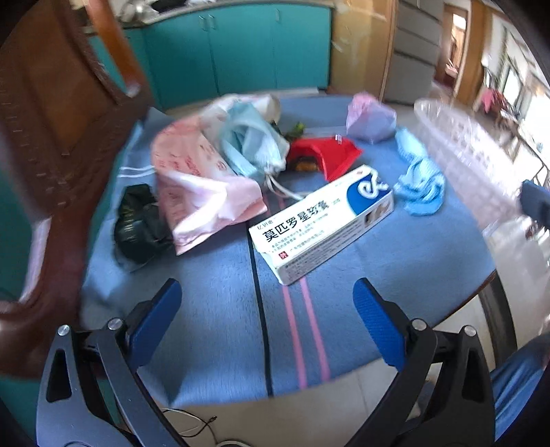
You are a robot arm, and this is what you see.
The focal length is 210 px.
Question: Could you estimate how far the pink plastic bag seen at x=199, y=186 is from the camera? In mm, please.
Answer: About 148 mm.

Question: distance from camera to the black wad seen at x=141, y=224? In mm, please.
Answer: About 139 mm.

Question: closer one? the spot at pixel x=386, y=324 / the spot at pixel x=438, y=236
Answer: The spot at pixel x=386, y=324.

Question: Between the light blue mask seen at x=251, y=144 and the pink plastic bag seen at x=199, y=186, how far is it? In mm, please.
Answer: About 65 mm.

Question: What's the distance from my viewpoint to the light blue mask seen at x=251, y=144? In mm, please.
Answer: About 181 mm.

Question: Is the spot at pixel x=387, y=222 in front of the spot at pixel x=312, y=352, as seen from the camera? Answer yes or no.
Answer: No.

Question: What's the depth to the spot at pixel x=288, y=196? In mm, please.
Answer: About 200 mm.

Question: Tell me the distance from the camera to the spot at pixel x=184, y=331. In mm, please.
Answer: About 134 mm.

